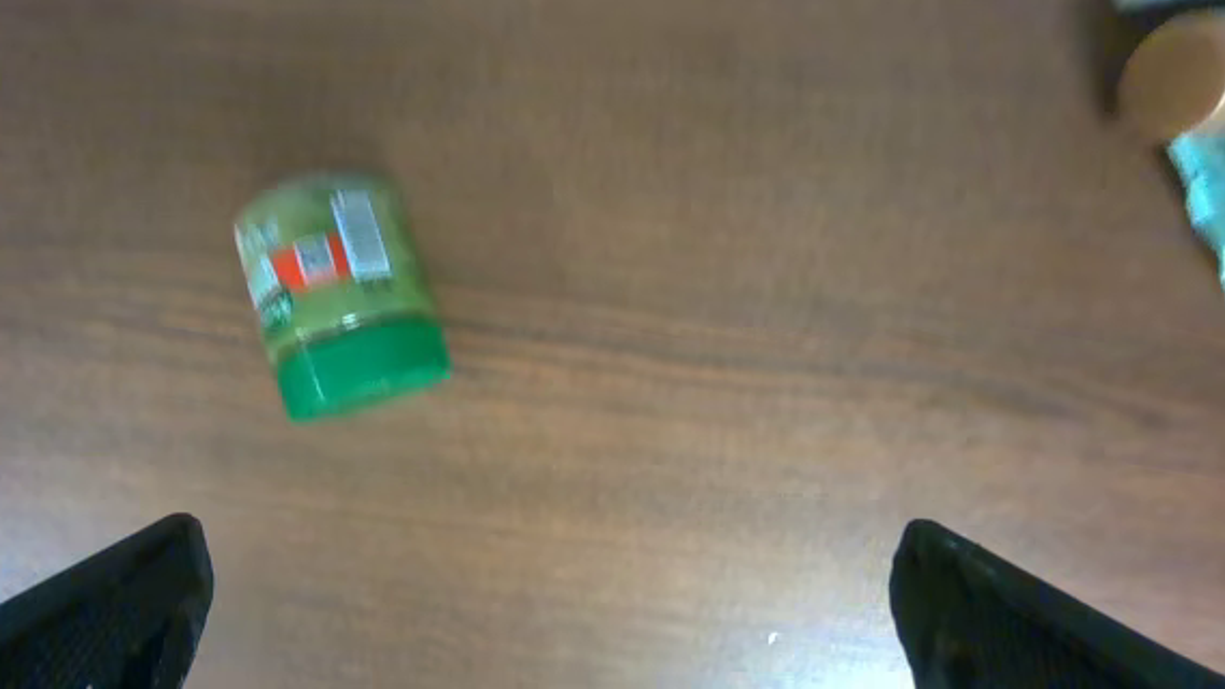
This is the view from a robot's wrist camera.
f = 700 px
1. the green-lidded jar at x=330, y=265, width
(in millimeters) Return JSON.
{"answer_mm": 61}
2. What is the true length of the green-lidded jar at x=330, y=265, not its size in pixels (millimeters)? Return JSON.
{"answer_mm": 88}
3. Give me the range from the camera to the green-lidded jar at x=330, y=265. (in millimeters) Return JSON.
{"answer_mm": 255}
